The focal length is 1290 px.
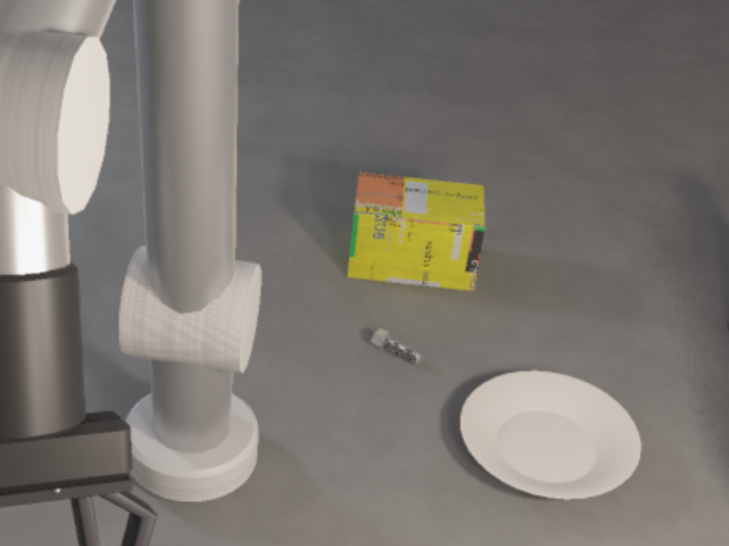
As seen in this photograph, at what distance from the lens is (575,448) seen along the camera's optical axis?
1.067 meters

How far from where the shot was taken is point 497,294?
122.8 cm

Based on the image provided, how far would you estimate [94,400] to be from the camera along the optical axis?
1.065 m

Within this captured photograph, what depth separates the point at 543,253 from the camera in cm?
128.7

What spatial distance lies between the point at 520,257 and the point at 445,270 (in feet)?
0.327

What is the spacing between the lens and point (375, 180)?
122.8cm

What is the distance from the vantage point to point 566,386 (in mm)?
1107

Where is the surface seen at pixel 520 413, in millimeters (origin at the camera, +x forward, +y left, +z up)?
(1094, -132, -119)

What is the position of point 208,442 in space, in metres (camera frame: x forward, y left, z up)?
(0.979, 0.119, -0.129)

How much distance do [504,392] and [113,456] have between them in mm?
541

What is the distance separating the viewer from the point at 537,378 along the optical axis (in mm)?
1110

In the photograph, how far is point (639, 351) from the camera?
1180 mm
